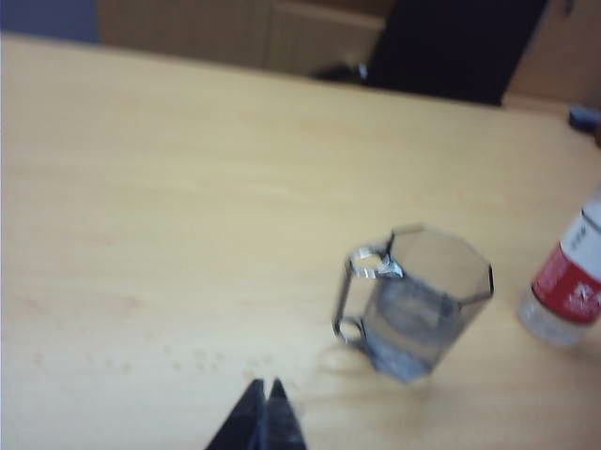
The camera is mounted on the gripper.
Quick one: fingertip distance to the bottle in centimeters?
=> The gap between the jaw tips and the bottle is about 39.7 centimeters.
